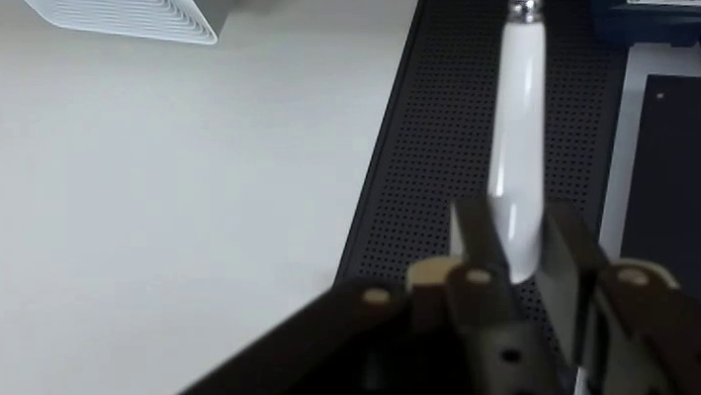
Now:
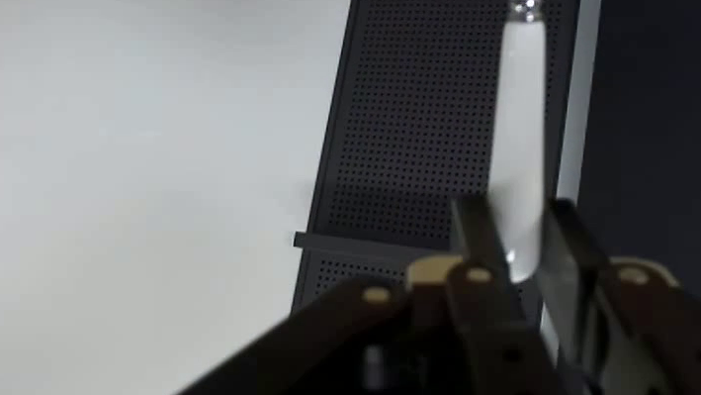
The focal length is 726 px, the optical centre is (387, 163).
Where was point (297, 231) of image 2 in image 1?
hidden
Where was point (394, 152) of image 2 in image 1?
[421, 247]
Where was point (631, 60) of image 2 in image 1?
[671, 168]
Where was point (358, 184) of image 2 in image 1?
[381, 277]
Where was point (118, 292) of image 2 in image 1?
[117, 374]
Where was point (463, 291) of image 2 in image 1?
on the gripper
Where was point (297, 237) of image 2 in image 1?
hidden
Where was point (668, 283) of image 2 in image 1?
on the gripper
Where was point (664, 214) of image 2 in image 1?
out of view
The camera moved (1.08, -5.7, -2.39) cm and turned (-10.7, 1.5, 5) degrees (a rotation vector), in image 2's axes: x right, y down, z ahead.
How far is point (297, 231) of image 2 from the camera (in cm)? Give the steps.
Match in image 1: hidden, so can't triangulate
Estimated depth ≈ 103.6 cm
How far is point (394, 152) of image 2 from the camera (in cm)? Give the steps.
Match in image 1: (421, 247)
Lens distortion: small
With the camera's turn undone = (421, 247) rotated by (10.7, -1.5, -5) degrees = (403, 109)
Shift in y = 109 - 152 = -43 px
Pixels from centre = 109 - 163 = -54 px
Depth = (focal length × move down - pixels from centre × move ahead) / shift = (726 × (-5.7) - (-54) × (-2.39)) / (-43) = (-4138.2 - 129.06) / (-43) = -4267.26 / (-43) = 99.2 cm
